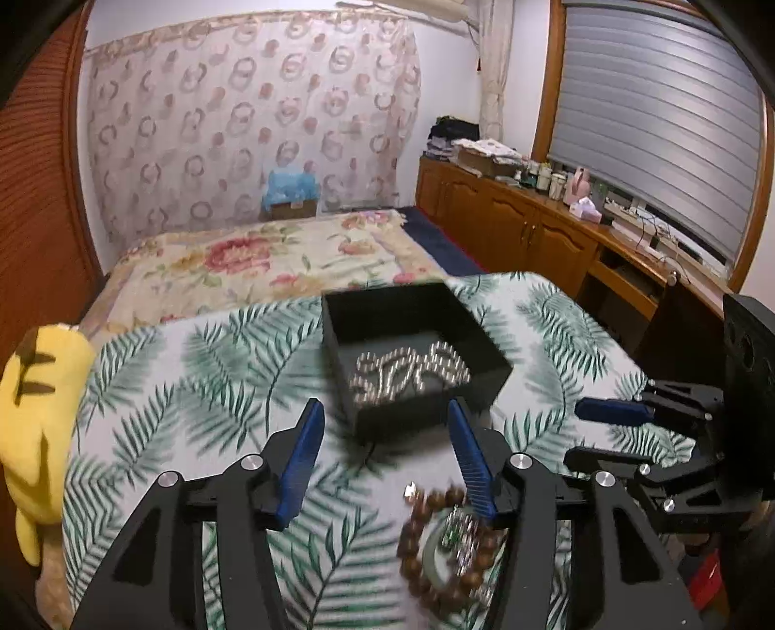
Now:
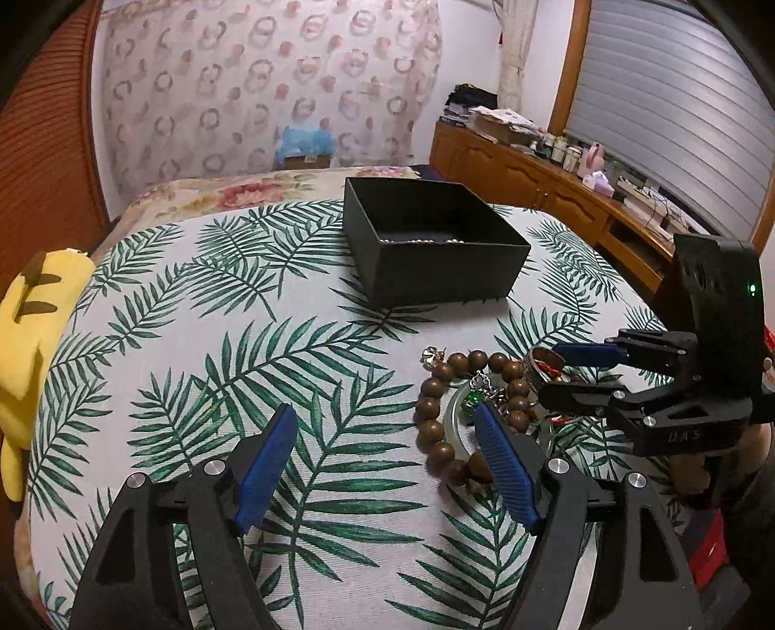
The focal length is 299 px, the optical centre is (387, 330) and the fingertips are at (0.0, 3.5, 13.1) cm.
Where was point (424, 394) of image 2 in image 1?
[405, 535]
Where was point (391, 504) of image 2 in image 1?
[380, 620]
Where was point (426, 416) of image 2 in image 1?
[407, 553]
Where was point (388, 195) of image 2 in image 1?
[367, 305]
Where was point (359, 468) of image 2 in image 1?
[353, 596]
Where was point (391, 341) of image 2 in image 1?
[374, 480]
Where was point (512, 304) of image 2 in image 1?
[495, 415]
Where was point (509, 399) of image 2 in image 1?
[481, 535]
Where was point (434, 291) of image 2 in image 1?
[416, 417]
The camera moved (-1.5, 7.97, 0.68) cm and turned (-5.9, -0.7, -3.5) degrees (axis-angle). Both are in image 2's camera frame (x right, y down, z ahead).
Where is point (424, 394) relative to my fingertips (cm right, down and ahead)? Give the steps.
Match in image 1: (405, 535)
Lens distortion: too large to triangulate
Depth by eye ≈ 16.8 cm
Right of the camera ≈ 2.2 cm
Down from the camera ≈ 3.7 cm
From the fingertips = (right, down, depth) − fingertips = (2.2, 3.7, 16.8) − (0.0, 3.5, 13.1) = (2.2, 0.2, 3.7) cm
Would the fingertips close on that exact spot? no
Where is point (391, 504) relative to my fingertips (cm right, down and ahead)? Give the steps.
Match in image 1: (380, 620)
Lens distortion: too large to triangulate
Depth by eye ≈ 12.9 cm
Right of the camera ≈ 0.2 cm
Down from the camera ≈ 8.6 cm
From the fingertips = (right, down, depth) − fingertips = (0.2, 8.6, 12.9) − (0.0, 3.5, 13.1) = (0.2, 5.1, -0.2) cm
Would the fingertips close on that exact spot? no
